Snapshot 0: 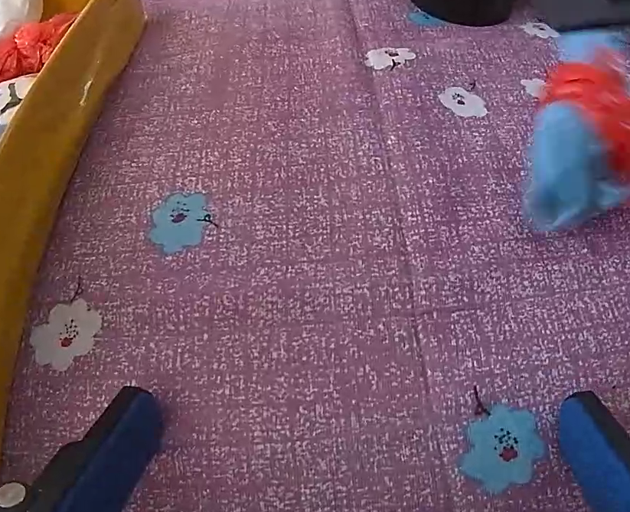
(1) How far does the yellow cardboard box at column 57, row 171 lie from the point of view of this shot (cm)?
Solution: Approximately 14.5 cm
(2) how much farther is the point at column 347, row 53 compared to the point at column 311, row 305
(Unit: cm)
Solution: Approximately 6.0 cm
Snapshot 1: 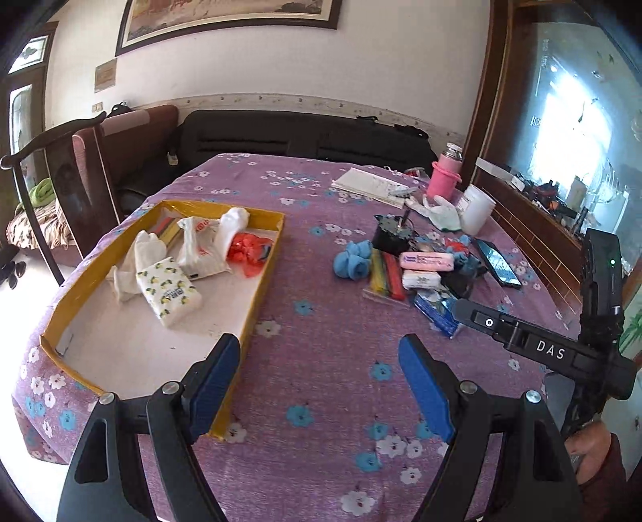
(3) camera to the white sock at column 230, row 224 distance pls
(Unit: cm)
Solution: Approximately 32.6 cm
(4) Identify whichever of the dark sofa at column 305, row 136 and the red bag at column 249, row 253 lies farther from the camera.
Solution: The dark sofa
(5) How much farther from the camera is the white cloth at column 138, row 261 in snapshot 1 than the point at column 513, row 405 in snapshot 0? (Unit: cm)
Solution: 14.3 cm
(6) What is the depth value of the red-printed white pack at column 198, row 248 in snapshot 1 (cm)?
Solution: Approximately 28.9 cm
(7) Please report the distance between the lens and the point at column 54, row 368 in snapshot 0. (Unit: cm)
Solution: Approximately 12.2 cm
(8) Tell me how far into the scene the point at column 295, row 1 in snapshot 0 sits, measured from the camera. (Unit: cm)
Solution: Approximately 21.7 cm
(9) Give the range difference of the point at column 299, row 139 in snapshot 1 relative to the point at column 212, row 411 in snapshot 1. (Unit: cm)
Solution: Approximately 138.5 cm
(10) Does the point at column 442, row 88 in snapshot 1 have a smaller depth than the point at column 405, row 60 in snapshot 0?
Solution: No
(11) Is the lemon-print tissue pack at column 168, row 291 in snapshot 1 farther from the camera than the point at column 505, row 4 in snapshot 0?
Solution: Yes
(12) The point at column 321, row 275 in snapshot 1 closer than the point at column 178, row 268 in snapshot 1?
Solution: No
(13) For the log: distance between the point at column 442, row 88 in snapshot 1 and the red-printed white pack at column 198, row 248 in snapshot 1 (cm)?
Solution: Approximately 205.4 cm
